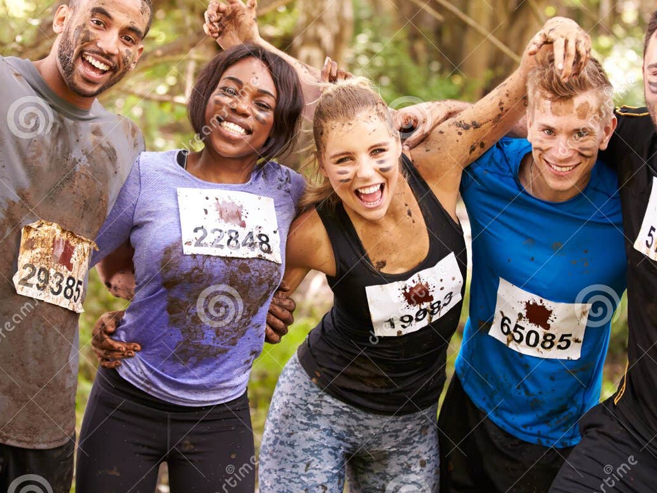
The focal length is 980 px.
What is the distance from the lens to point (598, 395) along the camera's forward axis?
3.55 meters

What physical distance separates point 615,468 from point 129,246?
1.75 metres

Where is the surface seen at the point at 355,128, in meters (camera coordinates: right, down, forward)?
(0.09, -0.39, 3.26)

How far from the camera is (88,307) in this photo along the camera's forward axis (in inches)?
271

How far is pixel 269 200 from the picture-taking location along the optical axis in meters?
3.28

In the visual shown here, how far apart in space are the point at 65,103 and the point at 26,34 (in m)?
2.51

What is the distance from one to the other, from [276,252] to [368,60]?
823 cm

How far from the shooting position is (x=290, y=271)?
11.3 feet

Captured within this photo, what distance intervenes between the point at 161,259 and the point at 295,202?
1.82ft

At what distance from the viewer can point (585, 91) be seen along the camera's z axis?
10.5 feet

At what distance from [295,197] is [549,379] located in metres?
1.08

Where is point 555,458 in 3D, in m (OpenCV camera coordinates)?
(0.80, 0.75, 3.51)

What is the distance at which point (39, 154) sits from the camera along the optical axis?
9.53 feet

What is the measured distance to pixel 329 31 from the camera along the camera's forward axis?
30.7ft

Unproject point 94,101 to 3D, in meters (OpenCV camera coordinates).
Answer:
(-0.75, -0.46, 3.14)

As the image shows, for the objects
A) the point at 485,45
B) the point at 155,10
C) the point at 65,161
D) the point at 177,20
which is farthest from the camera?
the point at 485,45

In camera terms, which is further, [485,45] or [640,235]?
[485,45]

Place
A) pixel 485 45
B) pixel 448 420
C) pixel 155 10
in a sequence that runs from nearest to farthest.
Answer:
pixel 448 420, pixel 155 10, pixel 485 45

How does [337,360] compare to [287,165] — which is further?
[287,165]

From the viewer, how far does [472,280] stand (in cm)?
357

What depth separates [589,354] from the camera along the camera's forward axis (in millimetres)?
3408

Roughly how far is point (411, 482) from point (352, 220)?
947mm
